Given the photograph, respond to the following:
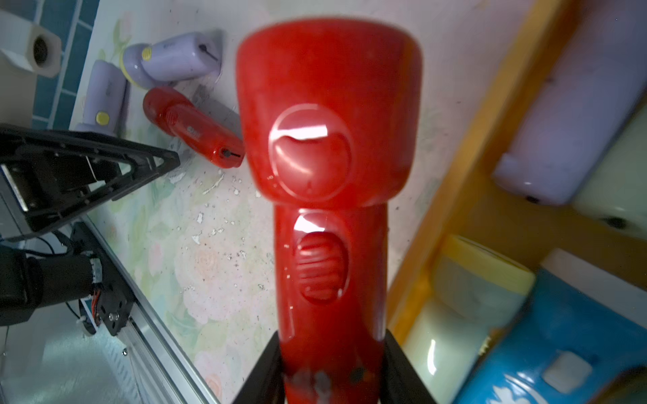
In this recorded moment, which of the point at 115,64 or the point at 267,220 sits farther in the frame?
the point at 115,64

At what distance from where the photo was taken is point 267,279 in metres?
0.228

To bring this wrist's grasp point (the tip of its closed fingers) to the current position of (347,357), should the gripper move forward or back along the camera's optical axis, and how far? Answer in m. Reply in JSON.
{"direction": "back", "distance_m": 0.031}

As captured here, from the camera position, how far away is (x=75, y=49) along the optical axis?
430mm

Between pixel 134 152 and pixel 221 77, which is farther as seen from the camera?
pixel 221 77

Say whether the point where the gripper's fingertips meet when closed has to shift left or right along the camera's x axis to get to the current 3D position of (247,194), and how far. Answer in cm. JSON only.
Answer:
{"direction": "left", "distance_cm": 8.5}

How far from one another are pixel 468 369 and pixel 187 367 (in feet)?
0.997

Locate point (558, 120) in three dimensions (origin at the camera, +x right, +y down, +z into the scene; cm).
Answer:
(11.2, -4.0, 11.0)

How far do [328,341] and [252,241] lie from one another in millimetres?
191

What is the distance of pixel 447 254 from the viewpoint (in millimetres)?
123

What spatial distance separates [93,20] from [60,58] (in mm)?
91

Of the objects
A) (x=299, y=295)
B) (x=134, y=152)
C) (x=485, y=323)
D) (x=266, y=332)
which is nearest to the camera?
(x=299, y=295)

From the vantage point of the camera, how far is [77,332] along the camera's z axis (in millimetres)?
390

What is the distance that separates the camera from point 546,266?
115 mm

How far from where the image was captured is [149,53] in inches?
9.94

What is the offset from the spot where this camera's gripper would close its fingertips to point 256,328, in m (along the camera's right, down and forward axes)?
(-0.072, 0.062, 0.136)

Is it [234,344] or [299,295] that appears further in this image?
[234,344]

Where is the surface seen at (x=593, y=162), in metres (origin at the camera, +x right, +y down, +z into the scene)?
(0.127, -0.021, 0.108)

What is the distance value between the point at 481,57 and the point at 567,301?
15.0 cm

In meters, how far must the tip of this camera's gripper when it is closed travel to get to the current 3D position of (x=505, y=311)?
0.090

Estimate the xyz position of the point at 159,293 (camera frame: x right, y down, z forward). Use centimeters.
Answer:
(-22.2, 10.4, 30.3)

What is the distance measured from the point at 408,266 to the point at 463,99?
0.421 feet

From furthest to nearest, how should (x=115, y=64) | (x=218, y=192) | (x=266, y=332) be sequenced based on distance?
(x=115, y=64) → (x=218, y=192) → (x=266, y=332)

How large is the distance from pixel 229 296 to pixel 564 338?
26.1 centimetres

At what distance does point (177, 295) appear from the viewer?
0.288 metres

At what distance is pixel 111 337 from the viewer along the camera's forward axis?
1.136ft

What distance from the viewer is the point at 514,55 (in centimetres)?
9.0
